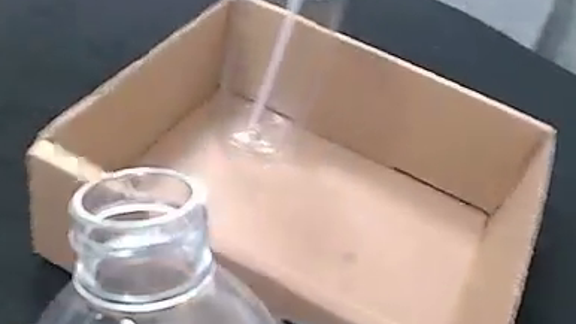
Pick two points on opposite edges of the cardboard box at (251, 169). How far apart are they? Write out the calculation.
Physical span ~ 15.8 cm
Endpoints: (95, 91), (518, 303)
Span in the image = sqrt((518 - 95)**2 + (303 - 91)**2) = 473 px
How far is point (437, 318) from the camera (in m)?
0.269
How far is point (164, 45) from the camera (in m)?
0.278
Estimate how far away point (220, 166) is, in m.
0.306
